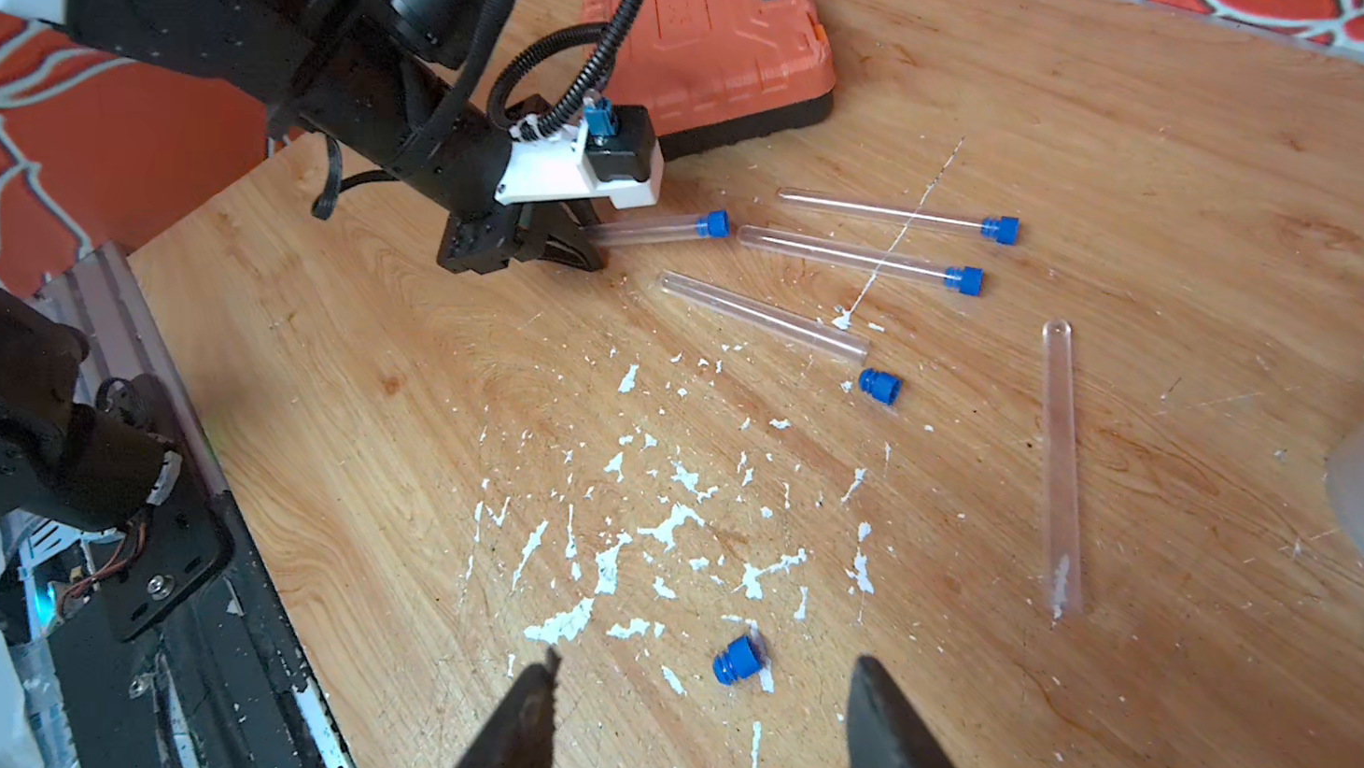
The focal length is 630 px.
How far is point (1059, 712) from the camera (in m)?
0.270
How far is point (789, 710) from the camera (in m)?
0.290
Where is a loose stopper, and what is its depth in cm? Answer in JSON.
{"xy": [878, 384], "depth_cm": 35.4}
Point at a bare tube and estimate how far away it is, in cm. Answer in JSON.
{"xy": [1061, 469], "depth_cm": 32.0}
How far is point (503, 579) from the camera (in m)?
0.351
